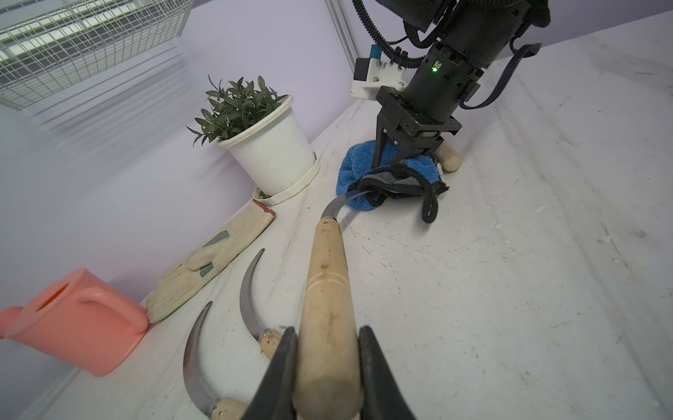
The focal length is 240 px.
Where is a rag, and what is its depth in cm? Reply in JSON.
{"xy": [410, 178], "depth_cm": 26.9}
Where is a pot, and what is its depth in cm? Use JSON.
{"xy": [270, 149], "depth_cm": 41.9}
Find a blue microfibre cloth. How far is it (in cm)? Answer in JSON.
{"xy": [356, 165], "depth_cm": 33.2}
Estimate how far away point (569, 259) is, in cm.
17.2
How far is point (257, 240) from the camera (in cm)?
41.2
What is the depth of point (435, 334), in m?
0.178
